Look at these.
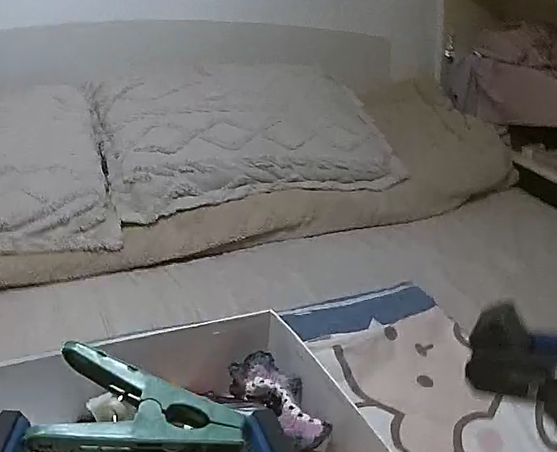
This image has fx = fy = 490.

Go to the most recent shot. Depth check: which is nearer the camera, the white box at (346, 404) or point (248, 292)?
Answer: the white box at (346, 404)
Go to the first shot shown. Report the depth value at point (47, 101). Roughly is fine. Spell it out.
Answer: ninety-two centimetres
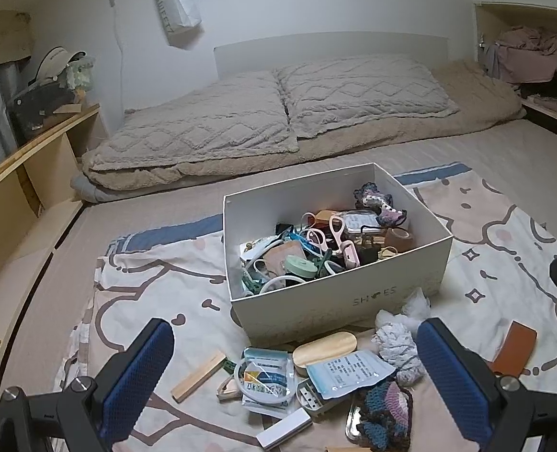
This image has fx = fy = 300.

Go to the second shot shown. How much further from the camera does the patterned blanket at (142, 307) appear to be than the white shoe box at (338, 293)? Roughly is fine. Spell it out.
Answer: twelve centimetres
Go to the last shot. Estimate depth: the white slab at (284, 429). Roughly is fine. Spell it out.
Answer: twenty-seven centimetres
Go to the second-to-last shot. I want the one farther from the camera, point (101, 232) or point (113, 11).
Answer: point (113, 11)
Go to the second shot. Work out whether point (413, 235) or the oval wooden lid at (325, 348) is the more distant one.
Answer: point (413, 235)
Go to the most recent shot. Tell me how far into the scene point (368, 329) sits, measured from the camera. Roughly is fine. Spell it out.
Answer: thirty-nine centimetres
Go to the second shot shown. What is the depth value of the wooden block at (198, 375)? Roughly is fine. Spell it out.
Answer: thirty-five centimetres
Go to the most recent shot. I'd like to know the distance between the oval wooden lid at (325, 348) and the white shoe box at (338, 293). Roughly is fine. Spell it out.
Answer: seven centimetres
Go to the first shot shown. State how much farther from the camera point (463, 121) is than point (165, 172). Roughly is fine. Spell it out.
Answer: fifty-three centimetres
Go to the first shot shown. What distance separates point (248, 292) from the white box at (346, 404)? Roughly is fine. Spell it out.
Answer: forty centimetres
